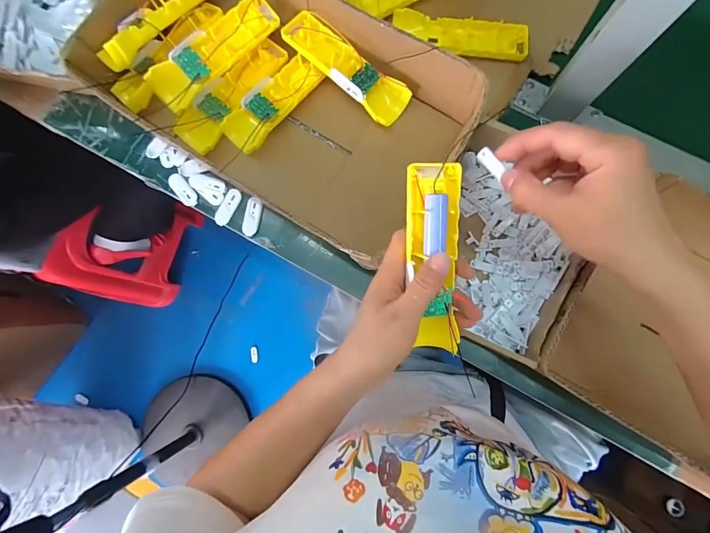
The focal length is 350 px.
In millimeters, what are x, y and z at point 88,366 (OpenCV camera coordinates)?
(-933, 350, 1231)

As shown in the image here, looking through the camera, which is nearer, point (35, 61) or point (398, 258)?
point (398, 258)

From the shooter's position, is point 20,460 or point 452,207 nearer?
point 452,207

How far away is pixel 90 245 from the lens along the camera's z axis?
2.904 ft

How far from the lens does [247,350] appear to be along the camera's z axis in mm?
1154

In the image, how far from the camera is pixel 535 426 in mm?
515

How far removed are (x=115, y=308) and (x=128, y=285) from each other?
20.6 centimetres

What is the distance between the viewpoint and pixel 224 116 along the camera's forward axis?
0.418 meters

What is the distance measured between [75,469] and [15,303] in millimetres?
537

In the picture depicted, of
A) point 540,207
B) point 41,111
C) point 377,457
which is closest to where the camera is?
point 377,457

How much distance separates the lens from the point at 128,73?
1.479ft

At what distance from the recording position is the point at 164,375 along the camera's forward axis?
127.4 cm

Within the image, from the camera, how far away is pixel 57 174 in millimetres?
672

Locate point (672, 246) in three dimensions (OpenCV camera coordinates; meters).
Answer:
(0.213, -0.014, 0.228)

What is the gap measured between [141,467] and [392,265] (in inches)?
36.22

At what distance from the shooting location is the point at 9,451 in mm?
863

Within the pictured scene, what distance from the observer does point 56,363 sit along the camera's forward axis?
49.10 inches

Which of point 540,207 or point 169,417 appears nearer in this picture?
point 540,207

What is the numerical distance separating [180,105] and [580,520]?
0.520 m

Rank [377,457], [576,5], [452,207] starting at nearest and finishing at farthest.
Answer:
[377,457] < [452,207] < [576,5]

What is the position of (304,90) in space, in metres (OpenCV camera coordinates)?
(-0.060, -0.212, 0.420)

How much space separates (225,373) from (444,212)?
3.416 ft

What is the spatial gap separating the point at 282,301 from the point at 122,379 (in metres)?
0.655
